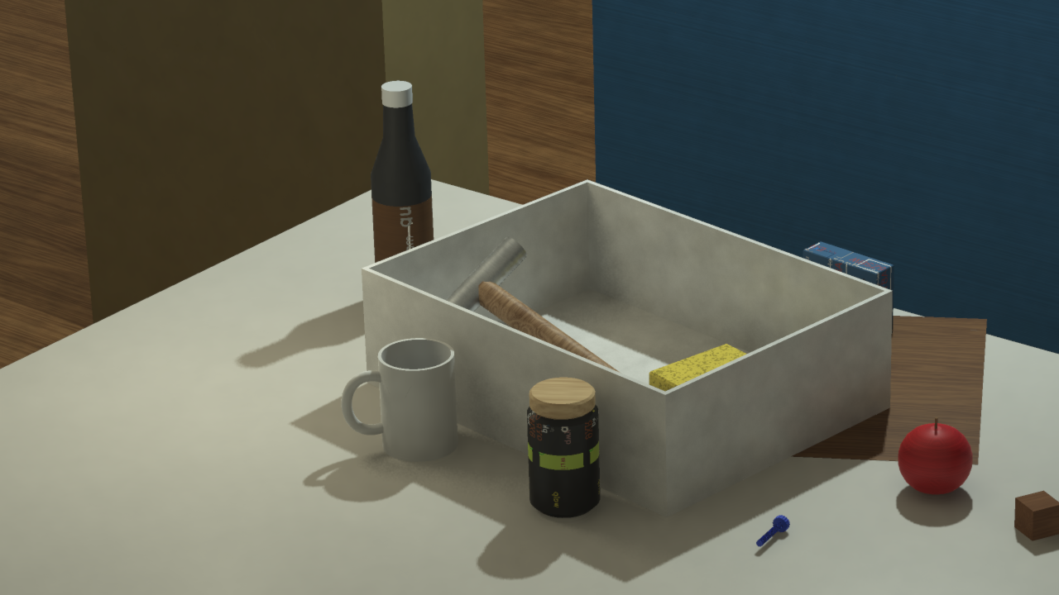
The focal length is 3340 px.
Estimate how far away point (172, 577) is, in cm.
286.3
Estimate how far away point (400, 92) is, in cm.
327.1
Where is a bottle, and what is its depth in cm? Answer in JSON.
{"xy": [400, 179], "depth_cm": 329.4}
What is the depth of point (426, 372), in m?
3.013
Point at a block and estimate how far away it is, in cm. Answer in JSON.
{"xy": [1037, 516], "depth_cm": 287.2}
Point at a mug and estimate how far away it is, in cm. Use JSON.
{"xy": [411, 400], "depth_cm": 302.4}
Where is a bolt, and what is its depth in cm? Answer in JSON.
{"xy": [778, 525], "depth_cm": 289.8}
